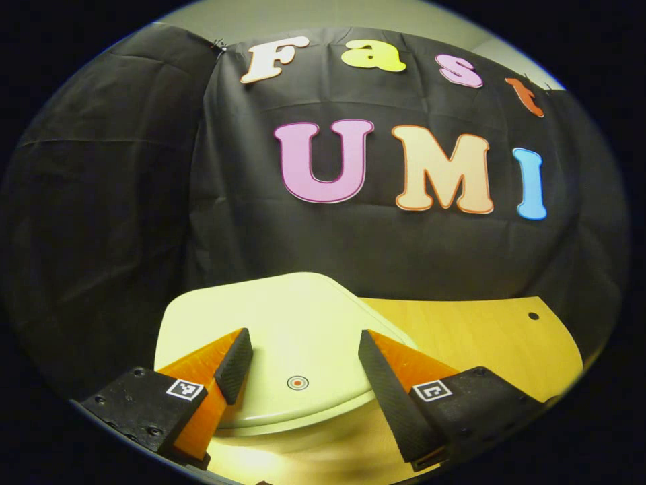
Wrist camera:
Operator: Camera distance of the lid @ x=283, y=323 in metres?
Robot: about 0.183 m
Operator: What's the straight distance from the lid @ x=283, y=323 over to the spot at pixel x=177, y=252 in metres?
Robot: about 0.627 m
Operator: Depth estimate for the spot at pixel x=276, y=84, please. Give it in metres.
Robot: about 0.540 m
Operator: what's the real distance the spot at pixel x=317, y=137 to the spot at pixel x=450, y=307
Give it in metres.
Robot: about 0.747 m
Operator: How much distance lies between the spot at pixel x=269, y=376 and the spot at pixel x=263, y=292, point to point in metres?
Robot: about 0.123 m
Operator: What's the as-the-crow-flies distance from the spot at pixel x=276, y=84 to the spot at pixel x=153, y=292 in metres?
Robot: about 0.888 m
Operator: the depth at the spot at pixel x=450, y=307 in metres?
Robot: about 0.577 m
